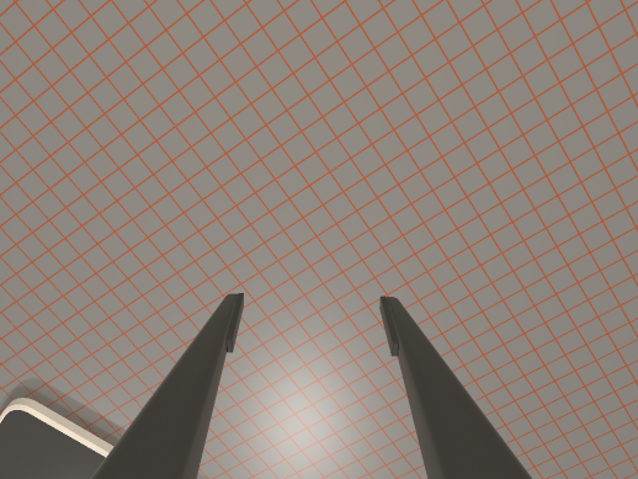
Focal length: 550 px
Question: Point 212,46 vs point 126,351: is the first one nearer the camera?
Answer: yes

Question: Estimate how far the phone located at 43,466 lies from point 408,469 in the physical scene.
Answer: roughly 185 millimetres

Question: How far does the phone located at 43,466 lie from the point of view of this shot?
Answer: roughly 274 millimetres

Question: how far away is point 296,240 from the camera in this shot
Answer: roughly 238 millimetres

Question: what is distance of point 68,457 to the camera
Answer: roughly 272 millimetres

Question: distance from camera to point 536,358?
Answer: roughly 261 millimetres

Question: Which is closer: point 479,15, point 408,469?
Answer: point 479,15

